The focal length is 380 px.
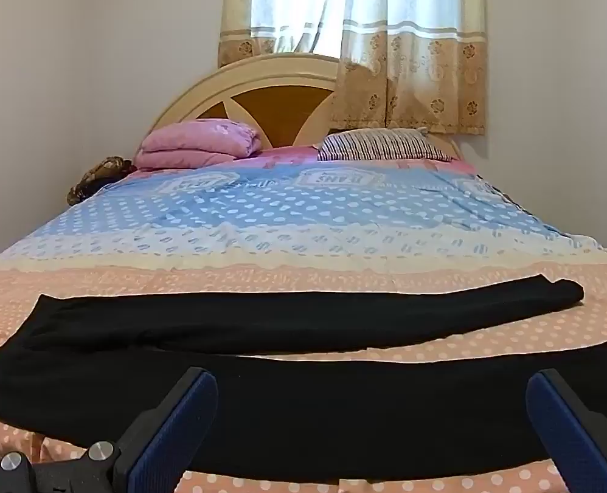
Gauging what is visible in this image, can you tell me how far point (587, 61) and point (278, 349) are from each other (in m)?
2.040

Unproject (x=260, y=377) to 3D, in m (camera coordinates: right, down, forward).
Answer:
(-0.048, 0.133, 0.368)

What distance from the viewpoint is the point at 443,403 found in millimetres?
304

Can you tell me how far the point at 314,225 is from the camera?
2.806 feet

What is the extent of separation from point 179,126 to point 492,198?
1464 millimetres

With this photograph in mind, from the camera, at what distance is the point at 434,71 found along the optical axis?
180.0cm

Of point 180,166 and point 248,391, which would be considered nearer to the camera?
point 248,391

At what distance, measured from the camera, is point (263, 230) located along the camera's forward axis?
0.841 meters

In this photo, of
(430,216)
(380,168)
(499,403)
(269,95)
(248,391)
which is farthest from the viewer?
(269,95)

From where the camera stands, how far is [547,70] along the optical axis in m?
1.719

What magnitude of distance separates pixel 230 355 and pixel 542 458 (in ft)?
1.100

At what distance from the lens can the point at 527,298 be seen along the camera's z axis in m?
0.415

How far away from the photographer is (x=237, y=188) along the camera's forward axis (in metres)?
1.224

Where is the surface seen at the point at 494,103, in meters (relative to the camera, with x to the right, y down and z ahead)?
(1.072, -0.855, 1.861)

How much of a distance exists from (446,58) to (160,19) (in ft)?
5.639

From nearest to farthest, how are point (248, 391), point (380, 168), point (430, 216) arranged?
point (248, 391), point (430, 216), point (380, 168)

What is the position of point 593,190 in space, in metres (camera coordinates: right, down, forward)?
(1.437, -0.308, 1.453)

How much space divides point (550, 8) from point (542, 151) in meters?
0.957

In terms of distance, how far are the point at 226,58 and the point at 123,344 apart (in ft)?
6.317

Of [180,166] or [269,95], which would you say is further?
[269,95]

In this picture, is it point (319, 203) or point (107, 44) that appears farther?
point (107, 44)

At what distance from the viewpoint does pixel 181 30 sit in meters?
1.908

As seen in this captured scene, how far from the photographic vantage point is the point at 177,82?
2021 millimetres
